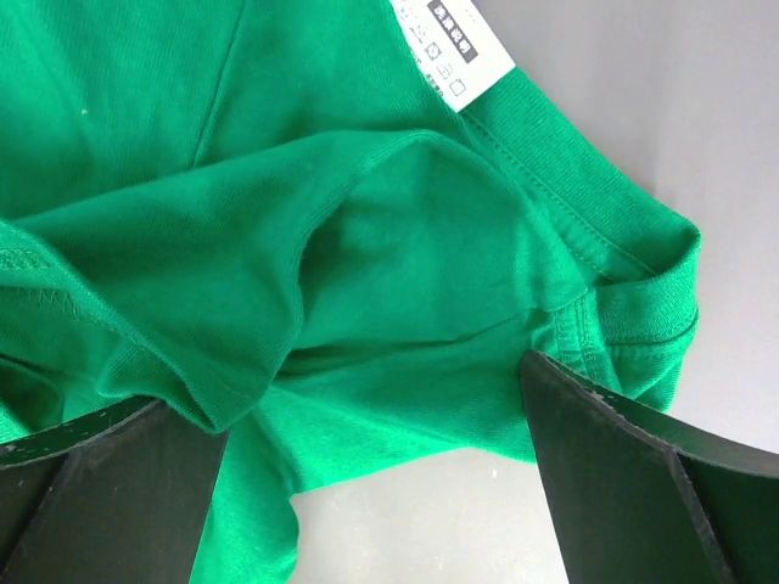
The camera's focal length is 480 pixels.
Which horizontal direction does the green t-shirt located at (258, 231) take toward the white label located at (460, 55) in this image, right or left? Right.
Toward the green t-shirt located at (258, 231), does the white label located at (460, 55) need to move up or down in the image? Down.
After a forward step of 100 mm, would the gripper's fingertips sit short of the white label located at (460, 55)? No.
